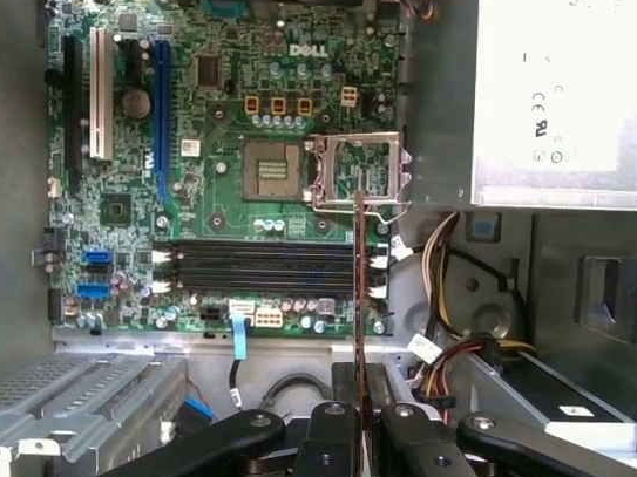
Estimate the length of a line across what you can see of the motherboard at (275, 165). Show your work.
Physical span ≈ 24.8 cm
Opposite edges: (50, 154), (406, 172)
Apparent span = √((406 − 50)² + (172 − 154)²) = 356 px
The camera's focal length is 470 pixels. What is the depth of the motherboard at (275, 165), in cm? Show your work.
Distance = focal length × physical span ÷ apparent span = 470 × 24.8 ÷ 356 = 32.7 cm
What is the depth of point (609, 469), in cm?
9.0
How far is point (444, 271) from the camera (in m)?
0.337
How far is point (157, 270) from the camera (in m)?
0.315
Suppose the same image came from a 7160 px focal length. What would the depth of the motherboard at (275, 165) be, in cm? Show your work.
Distance = focal length × physical span ÷ apparent span = 7160 × 24.8 ÷ 356 = 498.8 cm
